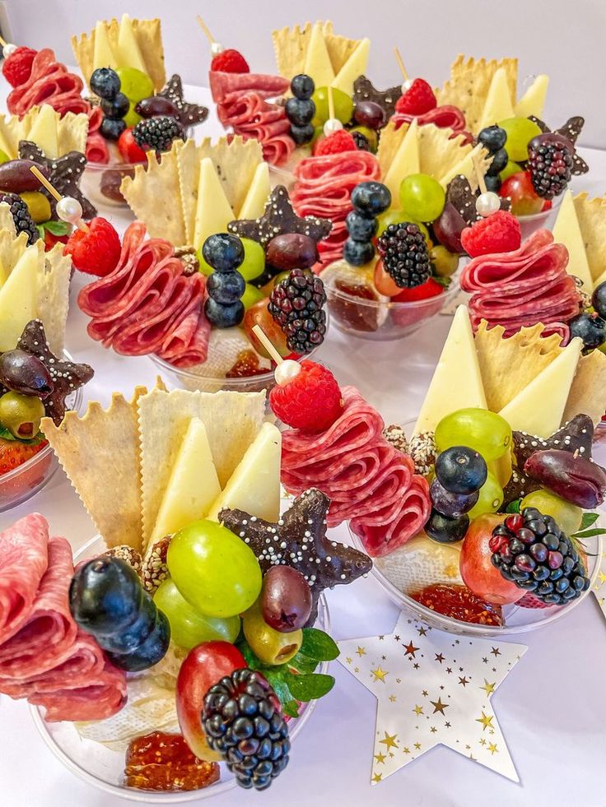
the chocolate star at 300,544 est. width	4 centimeters
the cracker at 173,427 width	4 centimeters
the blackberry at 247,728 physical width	2 centimeters
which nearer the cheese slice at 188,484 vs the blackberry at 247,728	The blackberry
